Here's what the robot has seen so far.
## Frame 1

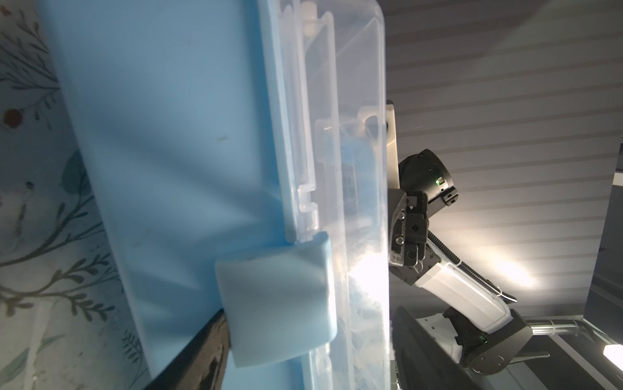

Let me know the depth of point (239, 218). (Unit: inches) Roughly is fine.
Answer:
3 inches
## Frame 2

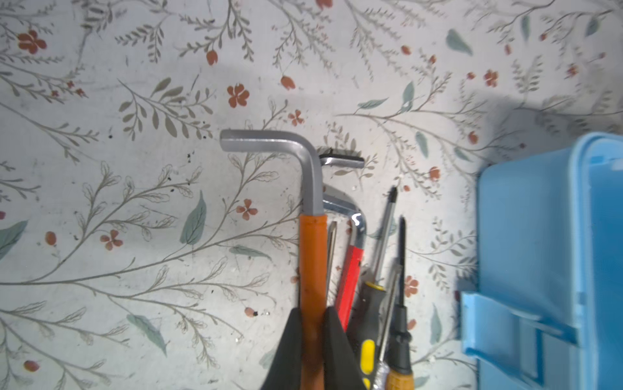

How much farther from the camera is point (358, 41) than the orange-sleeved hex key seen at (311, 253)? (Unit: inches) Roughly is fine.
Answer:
4 inches
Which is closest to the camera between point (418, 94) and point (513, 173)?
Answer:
point (513, 173)
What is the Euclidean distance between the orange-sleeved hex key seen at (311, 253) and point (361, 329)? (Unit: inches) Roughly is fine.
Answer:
4 inches
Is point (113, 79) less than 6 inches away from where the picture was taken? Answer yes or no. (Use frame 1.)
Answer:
yes
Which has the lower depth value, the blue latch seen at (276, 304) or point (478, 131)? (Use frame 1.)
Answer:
the blue latch seen at (276, 304)
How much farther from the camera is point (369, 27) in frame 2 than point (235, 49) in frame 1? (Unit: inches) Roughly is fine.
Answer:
4 inches
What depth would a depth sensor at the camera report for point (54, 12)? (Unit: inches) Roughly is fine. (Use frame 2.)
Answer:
6 inches
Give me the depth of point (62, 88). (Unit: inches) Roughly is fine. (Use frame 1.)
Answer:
3 inches
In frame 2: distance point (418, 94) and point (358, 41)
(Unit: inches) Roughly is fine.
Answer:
3 inches
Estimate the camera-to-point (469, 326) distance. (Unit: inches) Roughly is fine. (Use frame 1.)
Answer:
15 inches
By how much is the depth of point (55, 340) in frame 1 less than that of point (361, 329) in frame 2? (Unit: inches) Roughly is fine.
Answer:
2 inches
